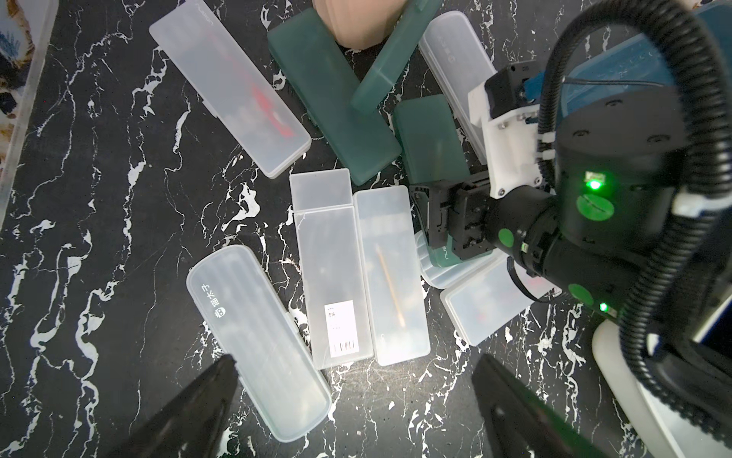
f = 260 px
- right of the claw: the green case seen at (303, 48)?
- no
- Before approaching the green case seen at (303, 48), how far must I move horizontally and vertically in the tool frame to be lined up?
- 2.5 in to the left, then 4.8 in up
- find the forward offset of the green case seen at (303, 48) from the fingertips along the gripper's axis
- ~11.4 in
